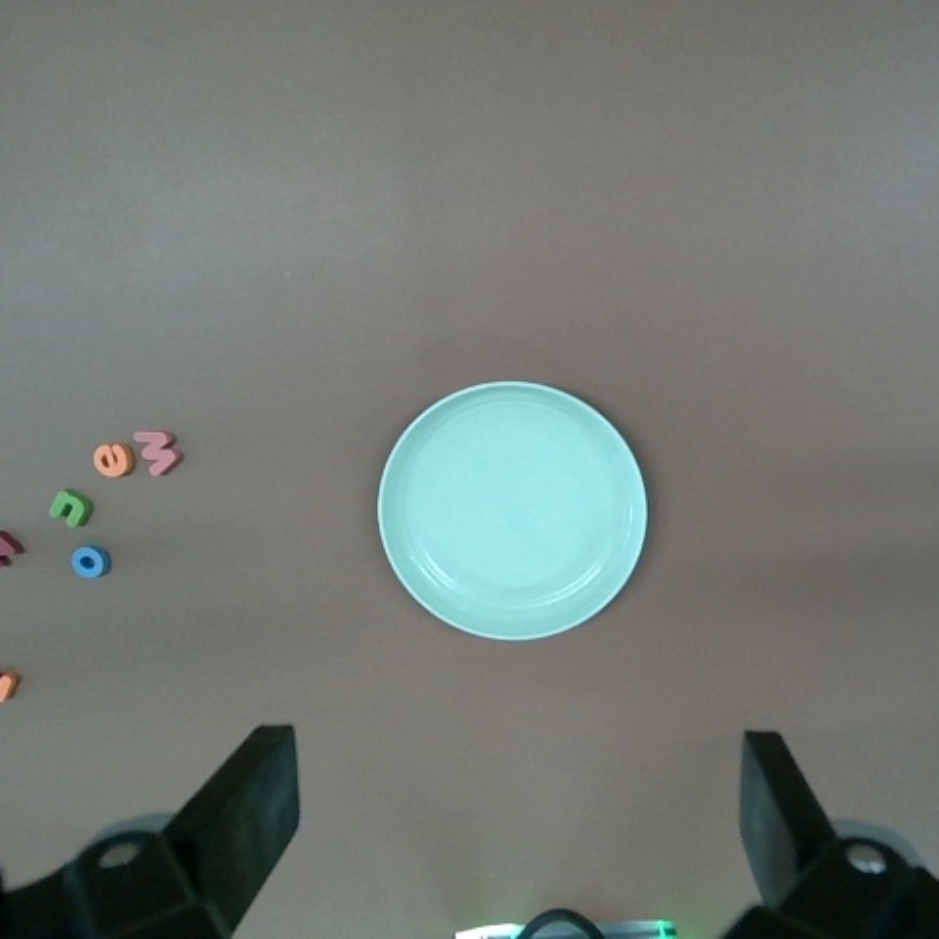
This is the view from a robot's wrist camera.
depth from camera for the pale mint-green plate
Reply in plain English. Roughly 57.7 centimetres from the viewpoint.
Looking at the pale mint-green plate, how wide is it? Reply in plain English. Close to 19.9 centimetres.
